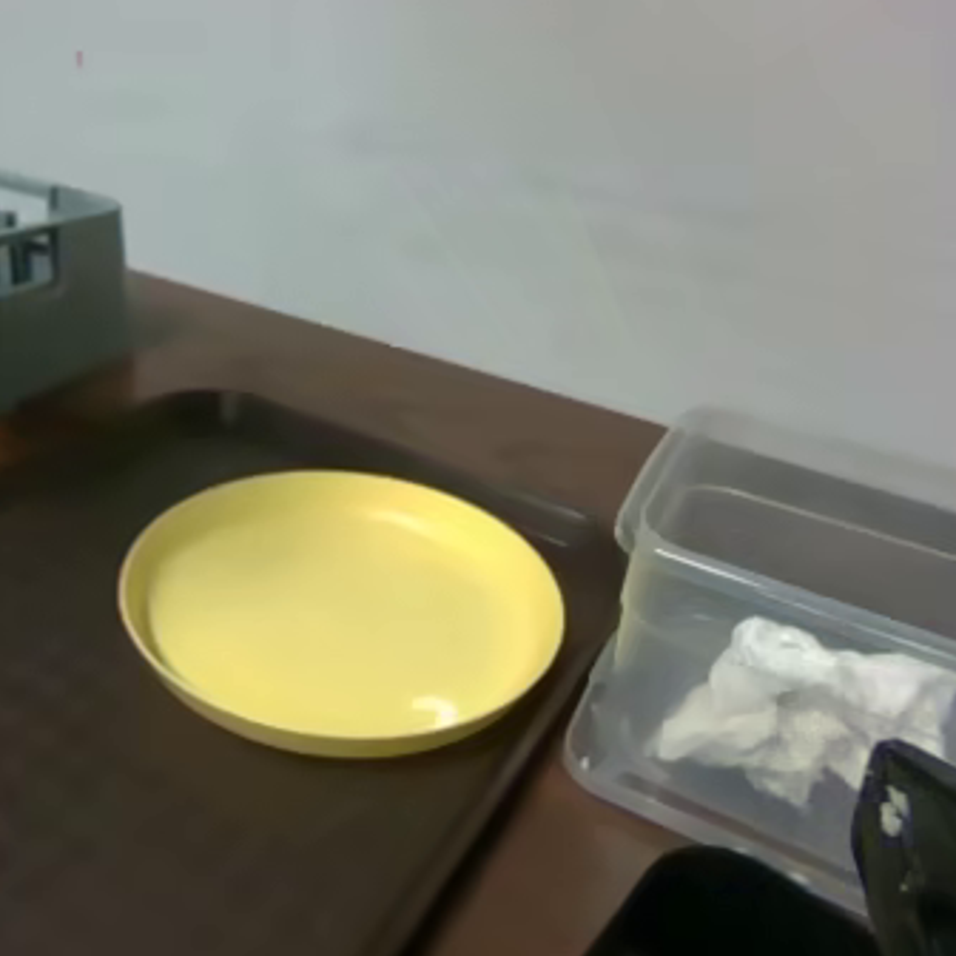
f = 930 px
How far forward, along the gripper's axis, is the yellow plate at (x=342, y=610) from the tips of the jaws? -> about 27.0 centimeters
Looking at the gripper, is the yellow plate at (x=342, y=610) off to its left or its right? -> left
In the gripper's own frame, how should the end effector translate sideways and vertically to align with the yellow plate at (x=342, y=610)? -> left: 1.8 centimeters, then down: 14.1 centimeters
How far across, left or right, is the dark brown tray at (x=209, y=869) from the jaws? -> left: 5.4 centimeters
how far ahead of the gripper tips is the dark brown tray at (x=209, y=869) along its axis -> about 13.9 centimeters
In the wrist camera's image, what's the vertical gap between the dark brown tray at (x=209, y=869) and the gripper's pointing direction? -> down: 15.4 centimeters
